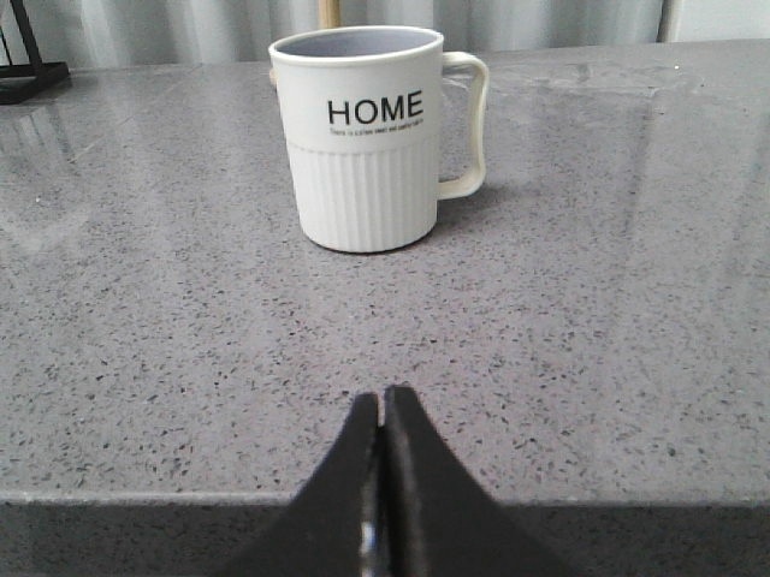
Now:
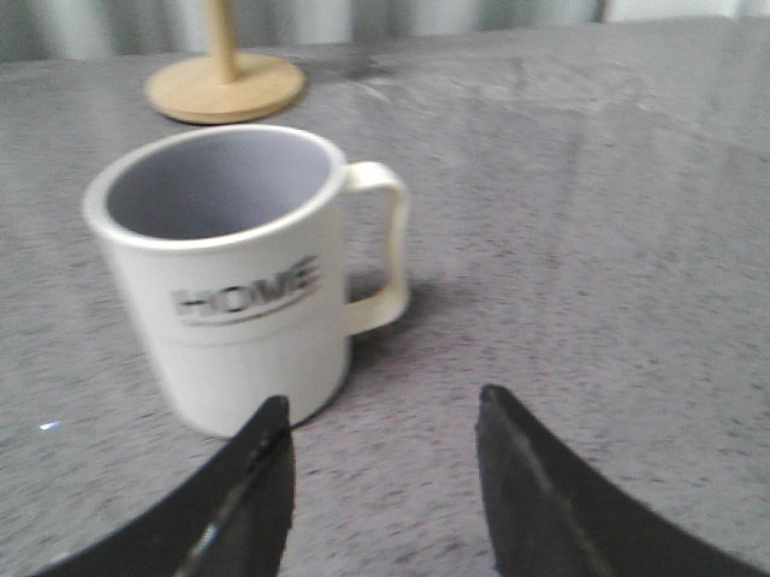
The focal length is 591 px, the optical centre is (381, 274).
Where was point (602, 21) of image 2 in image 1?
[661, 41]
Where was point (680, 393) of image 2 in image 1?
[712, 244]
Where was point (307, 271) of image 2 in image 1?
[416, 102]
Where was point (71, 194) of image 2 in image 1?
[210, 135]
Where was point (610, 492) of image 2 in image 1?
on the gripper
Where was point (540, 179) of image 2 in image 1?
[600, 131]
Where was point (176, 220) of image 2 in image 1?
hidden
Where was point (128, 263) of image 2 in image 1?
[296, 81]
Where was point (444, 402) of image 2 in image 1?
[513, 244]
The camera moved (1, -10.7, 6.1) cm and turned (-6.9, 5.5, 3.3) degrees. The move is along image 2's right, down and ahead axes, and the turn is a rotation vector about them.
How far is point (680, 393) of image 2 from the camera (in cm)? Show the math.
Match in image 1: (712, 244)
Lens distortion: small
With the camera's turn undone = (712, 244) rotated by (6.9, -5.5, -3.3) degrees = (641, 158)
Shift in y = 158 − 393 = -235 px
Pixels from centre = 158 − 274 = -116 px
Depth = (focal length × move down − pixels from centre × move ahead) ÷ shift = (591 × (-10.7) − (-116) × 6.1) ÷ (-235) = (-6323.7 − (-707.6)) ÷ (-235) = -5616.1 ÷ (-235) = 23.9 cm
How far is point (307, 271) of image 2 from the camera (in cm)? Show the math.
Match in image 1: (416, 102)
Lens distortion: small
With the camera's turn undone = (416, 102) rotated by (6.9, -5.5, -3.3) degrees = (347, 21)
Shift in y = 21 − 271 = -250 px
Pixels from centre = 21 − 274 = -253 px
Depth = (focal length × move down − pixels from centre × move ahead) ÷ shift = (591 × (-10.7) − (-253) × 6.1) ÷ (-250) = (-6323.7 − (-1543.3)) ÷ (-250) = -4780.4 ÷ (-250) = 19.1 cm
